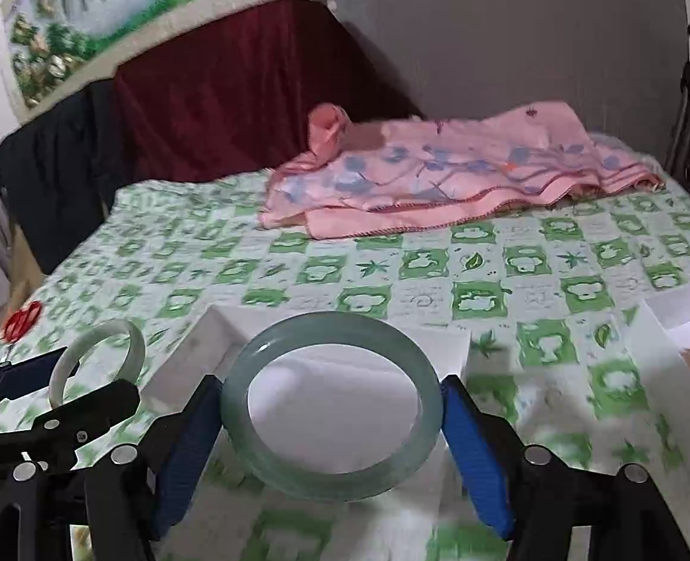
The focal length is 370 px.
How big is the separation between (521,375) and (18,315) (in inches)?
25.08

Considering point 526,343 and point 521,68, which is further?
point 521,68

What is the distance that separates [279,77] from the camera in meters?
0.49

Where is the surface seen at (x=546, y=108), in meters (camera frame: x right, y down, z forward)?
(0.377, -0.320, 0.559)

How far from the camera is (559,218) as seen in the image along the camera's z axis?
1.113 feet

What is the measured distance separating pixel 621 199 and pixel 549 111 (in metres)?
0.30

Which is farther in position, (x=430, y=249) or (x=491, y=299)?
(x=430, y=249)

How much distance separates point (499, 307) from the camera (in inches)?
10.39

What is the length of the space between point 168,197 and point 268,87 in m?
0.26

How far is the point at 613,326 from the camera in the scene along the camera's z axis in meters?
0.22

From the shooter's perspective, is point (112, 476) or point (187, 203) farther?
point (187, 203)

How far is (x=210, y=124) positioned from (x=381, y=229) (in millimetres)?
402

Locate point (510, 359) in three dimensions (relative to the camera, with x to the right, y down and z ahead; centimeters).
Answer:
(11.1, 5.2, 22.5)

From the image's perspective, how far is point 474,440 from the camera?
83 mm

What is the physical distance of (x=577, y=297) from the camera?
0.25m

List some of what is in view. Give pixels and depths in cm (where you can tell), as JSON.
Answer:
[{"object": "white box", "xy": [214, 334], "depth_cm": 26.1}, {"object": "darker grey-green jade bangle", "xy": [328, 325]}]

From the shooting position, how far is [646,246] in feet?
0.90

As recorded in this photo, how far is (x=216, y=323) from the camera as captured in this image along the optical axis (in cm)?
26.2
